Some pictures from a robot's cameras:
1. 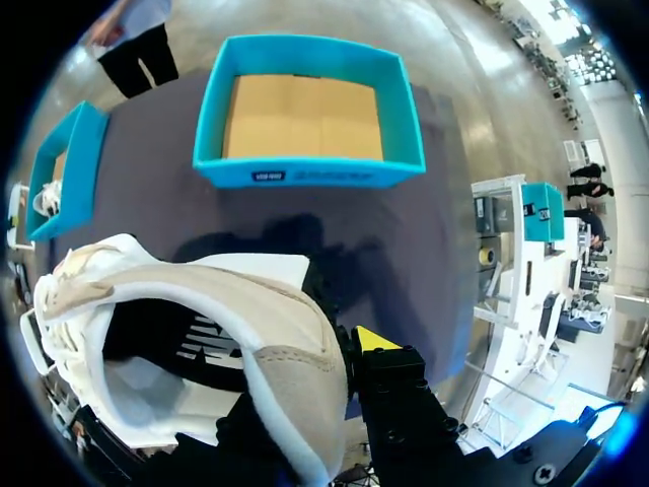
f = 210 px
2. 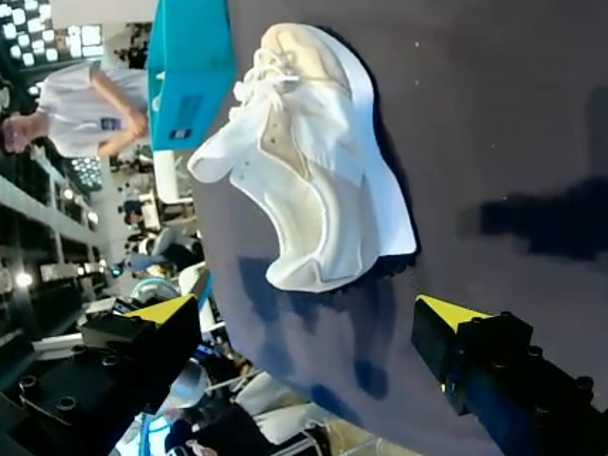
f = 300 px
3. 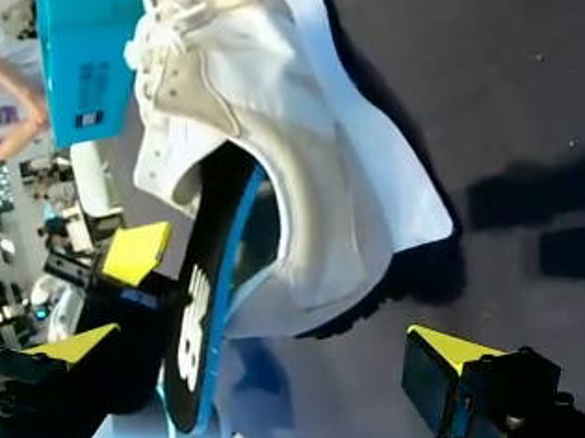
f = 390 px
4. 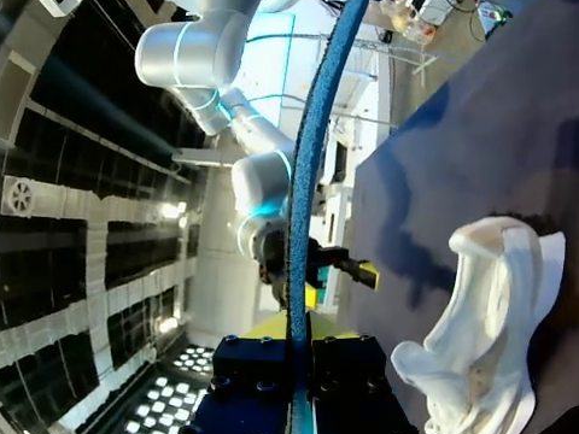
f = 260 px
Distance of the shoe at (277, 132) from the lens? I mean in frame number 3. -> 16.4 cm
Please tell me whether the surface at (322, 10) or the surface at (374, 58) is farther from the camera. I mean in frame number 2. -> the surface at (322, 10)
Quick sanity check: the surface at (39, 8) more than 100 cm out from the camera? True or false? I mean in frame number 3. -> false
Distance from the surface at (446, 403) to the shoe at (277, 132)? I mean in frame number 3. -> 12.4 cm
